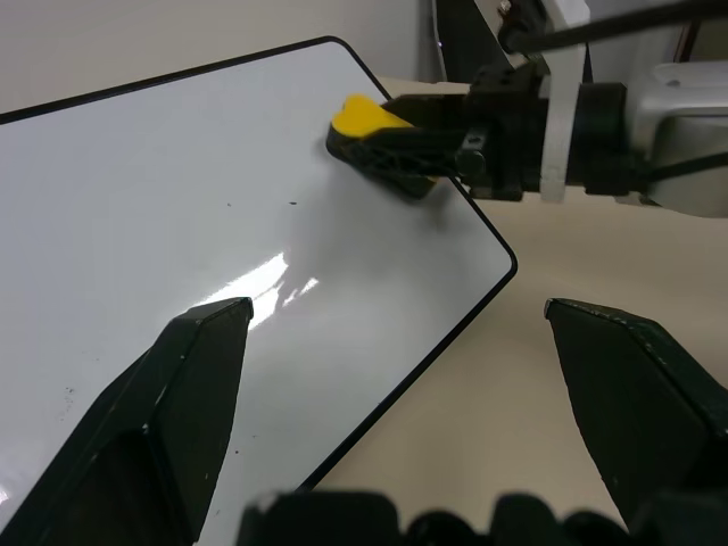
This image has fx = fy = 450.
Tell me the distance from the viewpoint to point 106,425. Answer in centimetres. 5.9 cm.
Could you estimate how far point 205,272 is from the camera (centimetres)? About 18.4 cm from the camera.
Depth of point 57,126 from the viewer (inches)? It's 7.1 in away.
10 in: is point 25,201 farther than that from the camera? Nope.
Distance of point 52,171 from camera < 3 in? Nope.
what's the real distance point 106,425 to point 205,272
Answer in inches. About 5.1 in, straight-line.
